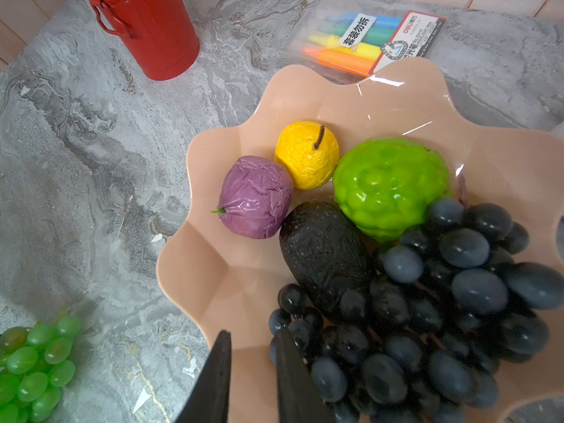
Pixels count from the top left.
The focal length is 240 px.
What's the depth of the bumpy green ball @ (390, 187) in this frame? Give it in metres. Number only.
0.148
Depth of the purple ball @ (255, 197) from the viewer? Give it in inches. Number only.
6.1
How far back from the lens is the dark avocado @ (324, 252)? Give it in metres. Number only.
0.157
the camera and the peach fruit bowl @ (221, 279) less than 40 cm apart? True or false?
True.
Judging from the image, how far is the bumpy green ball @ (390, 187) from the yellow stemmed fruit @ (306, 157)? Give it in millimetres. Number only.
55
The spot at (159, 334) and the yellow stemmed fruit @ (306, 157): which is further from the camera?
spot at (159, 334)
